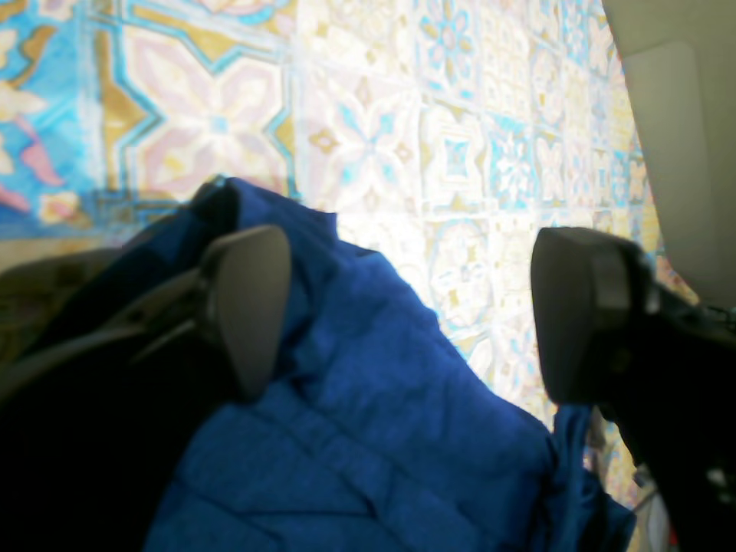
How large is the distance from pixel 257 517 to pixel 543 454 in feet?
0.869

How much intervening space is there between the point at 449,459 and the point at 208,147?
234 millimetres

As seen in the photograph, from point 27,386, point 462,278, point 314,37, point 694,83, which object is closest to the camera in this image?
point 27,386

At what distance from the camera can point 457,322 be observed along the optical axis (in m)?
0.305

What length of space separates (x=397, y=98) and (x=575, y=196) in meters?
0.309

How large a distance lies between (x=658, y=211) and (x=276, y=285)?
886 millimetres

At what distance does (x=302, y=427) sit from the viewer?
212mm

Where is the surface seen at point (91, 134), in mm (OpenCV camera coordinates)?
(-97, -50, 162)

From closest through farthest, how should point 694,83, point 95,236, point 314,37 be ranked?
point 95,236
point 314,37
point 694,83

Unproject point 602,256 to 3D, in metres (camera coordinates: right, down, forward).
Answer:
(0.045, -0.004, 0.075)

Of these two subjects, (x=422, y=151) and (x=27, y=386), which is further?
(x=422, y=151)

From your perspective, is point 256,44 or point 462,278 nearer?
point 256,44

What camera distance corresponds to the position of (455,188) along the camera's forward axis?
0.306 m

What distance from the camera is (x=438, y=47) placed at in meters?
0.296

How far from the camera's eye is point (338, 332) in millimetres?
218

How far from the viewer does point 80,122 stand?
0.160 m

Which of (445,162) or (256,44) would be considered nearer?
(256,44)

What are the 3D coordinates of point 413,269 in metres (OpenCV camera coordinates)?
(0.031, -0.004, 0.274)

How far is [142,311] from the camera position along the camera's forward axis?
7.8 cm

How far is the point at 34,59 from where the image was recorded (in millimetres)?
152

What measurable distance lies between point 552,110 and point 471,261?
23.3 cm

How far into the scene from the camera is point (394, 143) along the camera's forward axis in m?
0.263

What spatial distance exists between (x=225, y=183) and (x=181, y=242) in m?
0.032
